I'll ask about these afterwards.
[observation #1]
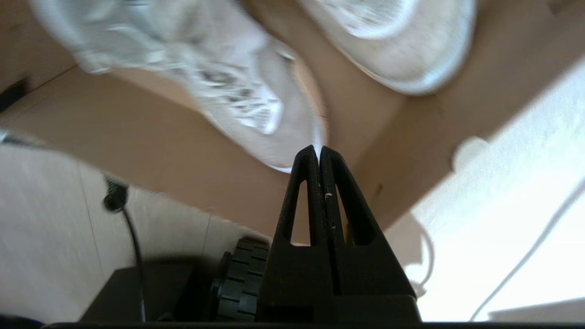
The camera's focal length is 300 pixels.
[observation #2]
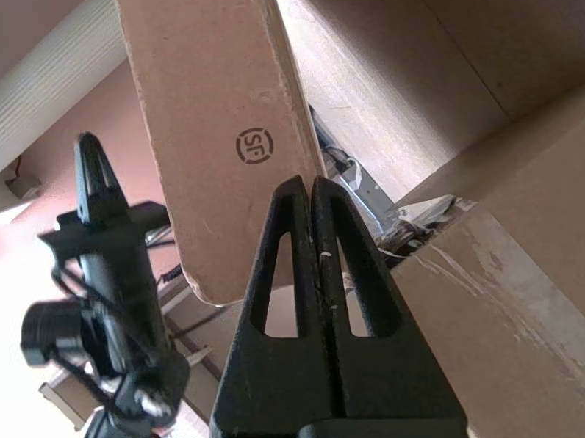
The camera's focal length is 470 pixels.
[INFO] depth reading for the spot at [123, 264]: 44.6 centimeters
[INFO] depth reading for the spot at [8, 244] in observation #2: 139.6 centimeters
